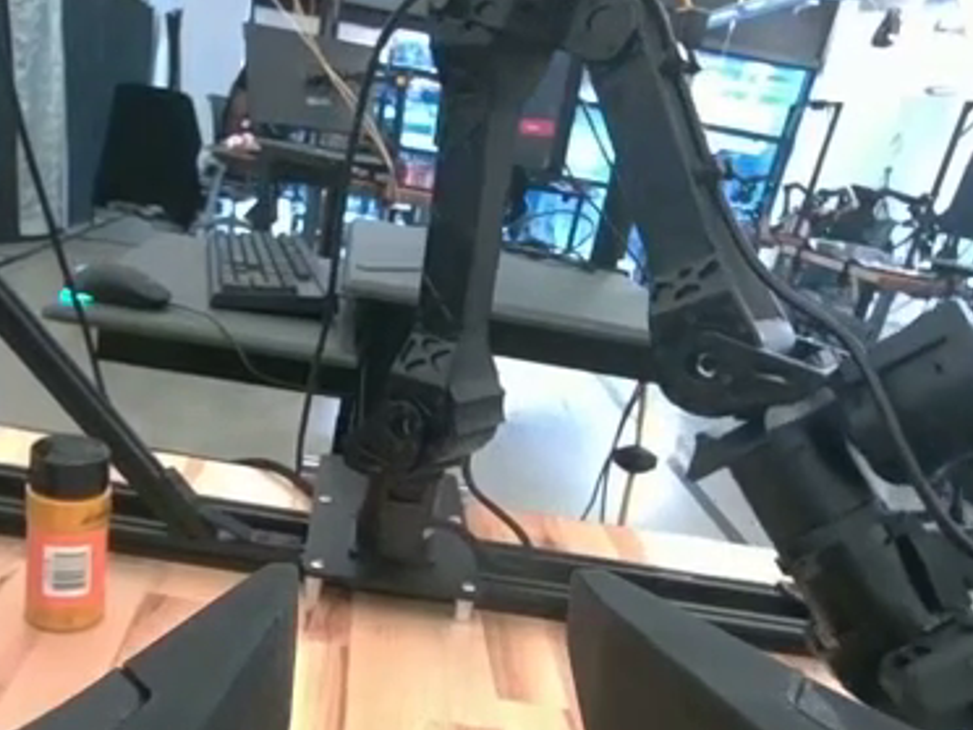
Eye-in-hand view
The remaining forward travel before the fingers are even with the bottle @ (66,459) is 35 centimetres.
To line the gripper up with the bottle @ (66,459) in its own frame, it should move 18 centimetres to the left and 12 centimetres down.
